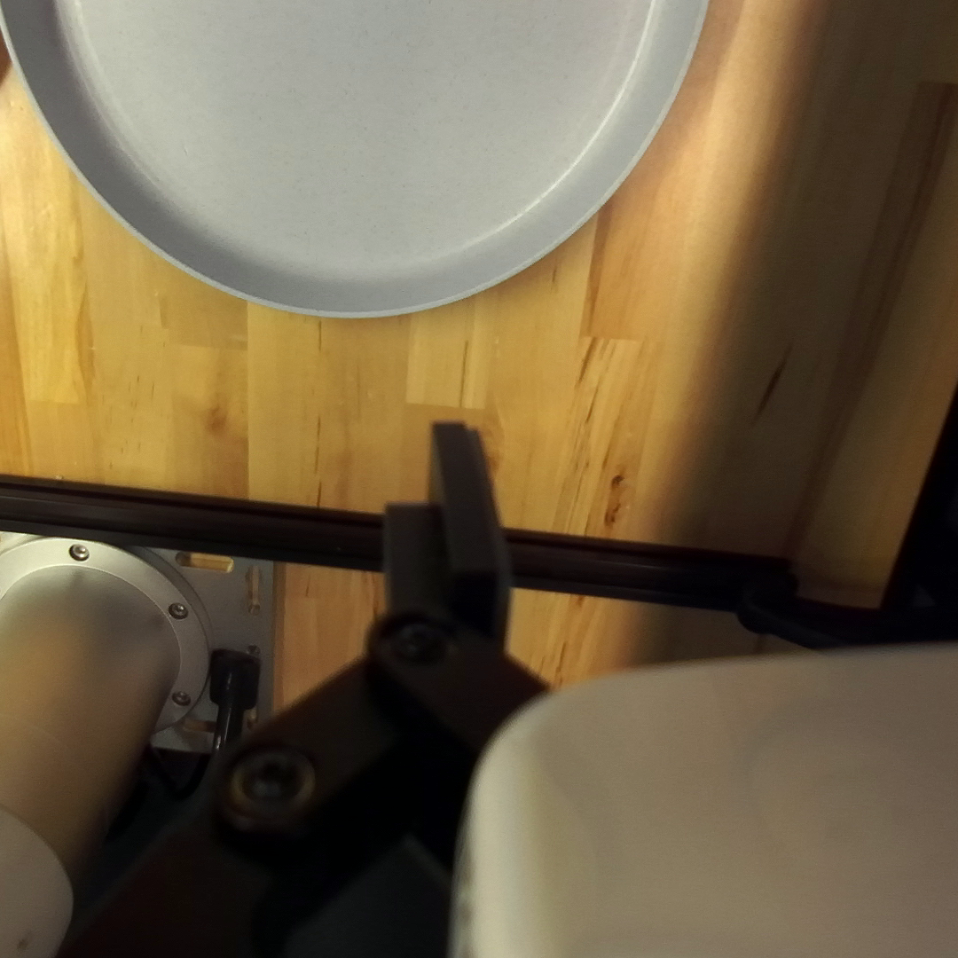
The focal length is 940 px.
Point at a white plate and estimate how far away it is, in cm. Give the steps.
Location: (354, 151)
Edges: (69, 157), (638, 157)
Apparent span = 638 - 69 = 569 px
Physical span ≈ 21.4 cm
Depth = focal length · physical span / apparent span = 940 · 21.4 / 569 = 35.4 cm
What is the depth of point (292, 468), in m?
0.438
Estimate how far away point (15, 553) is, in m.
0.469
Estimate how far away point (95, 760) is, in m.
0.375
